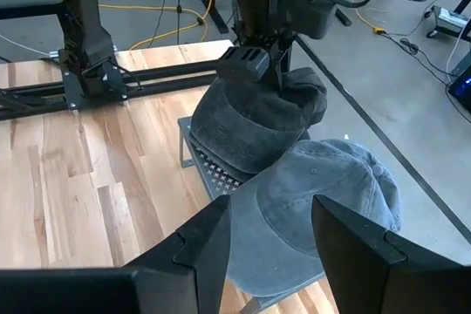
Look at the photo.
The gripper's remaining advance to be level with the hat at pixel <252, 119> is 33.9 centimeters.
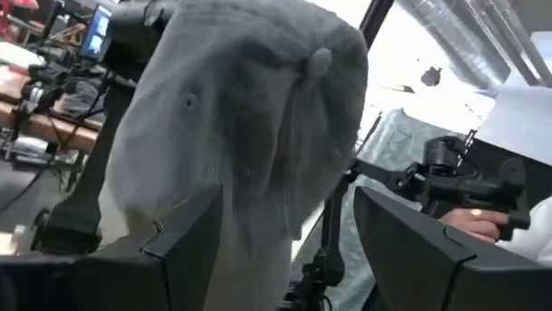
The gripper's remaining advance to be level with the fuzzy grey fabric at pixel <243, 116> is 3.7 centimeters.
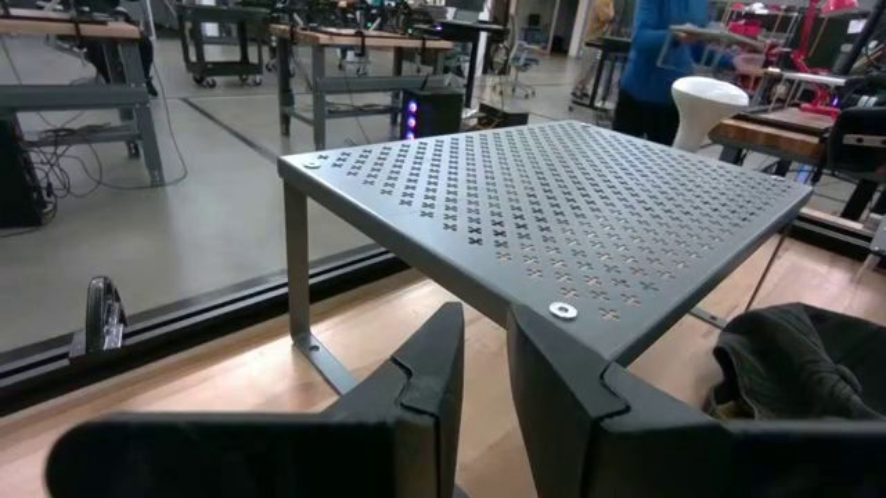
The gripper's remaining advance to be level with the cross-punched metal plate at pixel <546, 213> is 11.3 centimeters.
